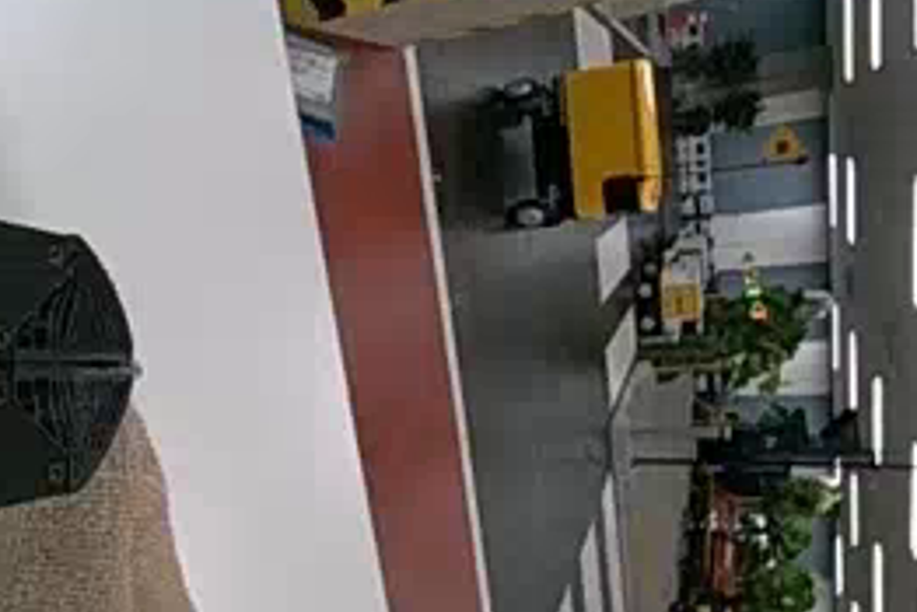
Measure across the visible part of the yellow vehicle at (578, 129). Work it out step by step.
Actual size ≈ 70.0 cm
Edges: (571, 76), (590, 218)
Size in pixels = √((590 − 571)² + (218 − 76)²) = 143 px
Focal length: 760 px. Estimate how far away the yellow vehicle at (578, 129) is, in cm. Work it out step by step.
Depth = focal length × actual size ÷ size in pixels = 760 × 70.0 ÷ 143 = 372.0 cm
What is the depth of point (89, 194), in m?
0.366
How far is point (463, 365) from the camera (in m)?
3.290
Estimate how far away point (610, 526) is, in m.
6.246
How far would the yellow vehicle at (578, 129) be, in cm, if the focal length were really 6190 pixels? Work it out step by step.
Depth = focal length × actual size ÷ size in pixels = 6190 × 70.0 ÷ 143 = 3030.1 cm
